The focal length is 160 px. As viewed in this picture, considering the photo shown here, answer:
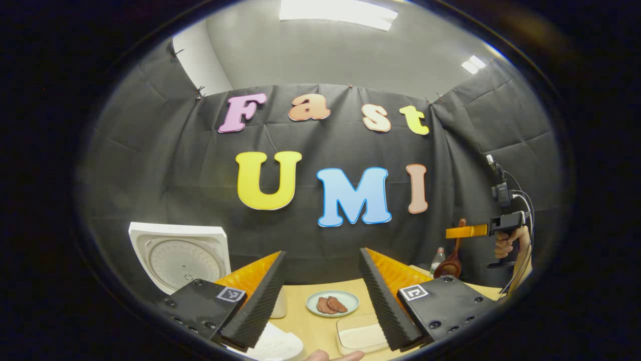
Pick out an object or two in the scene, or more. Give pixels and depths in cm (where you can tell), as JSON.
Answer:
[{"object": "pale plate", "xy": [332, 303], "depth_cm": 48.2}, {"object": "spoon", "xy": [449, 263]}]

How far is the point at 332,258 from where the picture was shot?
2.385ft

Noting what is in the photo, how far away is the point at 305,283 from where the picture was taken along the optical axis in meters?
0.687

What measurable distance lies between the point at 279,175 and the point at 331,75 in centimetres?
219.2

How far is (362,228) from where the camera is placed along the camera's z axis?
0.771m

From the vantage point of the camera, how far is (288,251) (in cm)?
71.5

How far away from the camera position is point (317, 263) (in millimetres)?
715

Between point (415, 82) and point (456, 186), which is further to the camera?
point (415, 82)

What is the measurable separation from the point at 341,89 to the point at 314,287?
4.701 feet

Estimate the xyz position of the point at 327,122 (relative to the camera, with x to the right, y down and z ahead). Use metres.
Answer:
(0.047, -0.409, 0.892)

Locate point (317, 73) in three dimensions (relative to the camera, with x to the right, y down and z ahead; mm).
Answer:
(-32, -1885, 1923)

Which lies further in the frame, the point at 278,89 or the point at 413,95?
the point at 413,95

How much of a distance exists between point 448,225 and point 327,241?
76.6 cm

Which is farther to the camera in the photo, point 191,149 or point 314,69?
point 314,69

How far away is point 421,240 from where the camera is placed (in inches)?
30.65

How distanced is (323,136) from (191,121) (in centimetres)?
96.1

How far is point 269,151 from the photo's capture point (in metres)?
0.824

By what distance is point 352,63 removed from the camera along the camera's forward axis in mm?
1667
